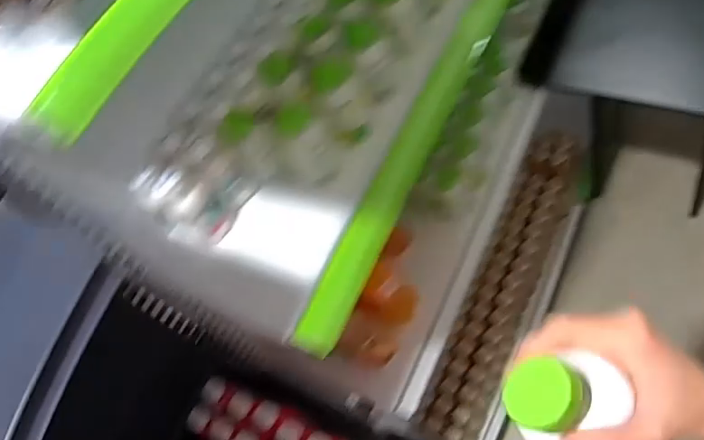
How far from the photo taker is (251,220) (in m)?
1.099

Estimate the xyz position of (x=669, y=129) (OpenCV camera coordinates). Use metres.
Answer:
(1.085, -0.326, 1.684)

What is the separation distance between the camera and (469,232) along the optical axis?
1.092 m

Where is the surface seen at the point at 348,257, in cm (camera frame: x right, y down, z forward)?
(-0.4, 4.8, 71.0)

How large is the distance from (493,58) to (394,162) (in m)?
0.570

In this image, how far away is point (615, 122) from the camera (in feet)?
5.810

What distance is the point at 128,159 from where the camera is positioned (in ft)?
2.449

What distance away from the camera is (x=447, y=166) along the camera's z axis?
1.078 meters

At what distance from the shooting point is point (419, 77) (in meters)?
0.810

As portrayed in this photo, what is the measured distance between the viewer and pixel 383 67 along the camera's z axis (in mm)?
771

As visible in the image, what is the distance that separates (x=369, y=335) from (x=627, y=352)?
0.658 m

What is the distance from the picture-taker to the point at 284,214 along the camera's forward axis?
1.095m

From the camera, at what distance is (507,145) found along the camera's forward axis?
1177mm

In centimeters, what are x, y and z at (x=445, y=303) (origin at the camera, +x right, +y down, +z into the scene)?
(17.8, 16.0, 104.7)
